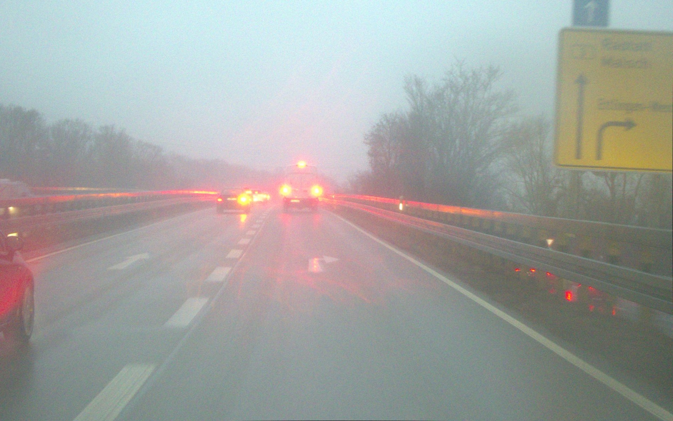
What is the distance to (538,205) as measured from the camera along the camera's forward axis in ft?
63.1

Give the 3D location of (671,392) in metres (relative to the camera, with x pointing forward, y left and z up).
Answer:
(8.69, -2.43, -1.33)

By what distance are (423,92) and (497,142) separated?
1.44 m

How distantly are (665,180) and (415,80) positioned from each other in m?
4.27

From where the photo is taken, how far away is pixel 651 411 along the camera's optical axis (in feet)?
27.8

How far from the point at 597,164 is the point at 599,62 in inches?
62.8

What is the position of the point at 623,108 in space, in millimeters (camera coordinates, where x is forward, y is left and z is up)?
(18948, -4568, 1525)

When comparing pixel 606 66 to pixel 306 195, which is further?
pixel 306 195

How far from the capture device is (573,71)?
19.0 m

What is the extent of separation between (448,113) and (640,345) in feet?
27.4

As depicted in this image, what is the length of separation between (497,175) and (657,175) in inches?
98.8

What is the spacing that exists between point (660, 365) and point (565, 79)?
950 cm

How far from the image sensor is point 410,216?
124 feet

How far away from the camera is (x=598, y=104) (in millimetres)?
19013

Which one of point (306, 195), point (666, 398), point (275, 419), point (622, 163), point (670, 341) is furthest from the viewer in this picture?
point (306, 195)

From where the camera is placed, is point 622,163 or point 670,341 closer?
point 670,341

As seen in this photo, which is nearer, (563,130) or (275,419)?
(275,419)

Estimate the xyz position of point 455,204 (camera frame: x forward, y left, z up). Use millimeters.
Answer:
(19405, -1953, 28)

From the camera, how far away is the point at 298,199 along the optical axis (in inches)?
2661

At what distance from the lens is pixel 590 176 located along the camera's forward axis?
1906cm

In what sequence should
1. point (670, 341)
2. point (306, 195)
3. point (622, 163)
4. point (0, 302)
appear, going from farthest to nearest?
point (306, 195) > point (622, 163) > point (670, 341) > point (0, 302)

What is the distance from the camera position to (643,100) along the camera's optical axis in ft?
62.2

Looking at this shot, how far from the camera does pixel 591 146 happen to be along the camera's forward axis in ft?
62.4
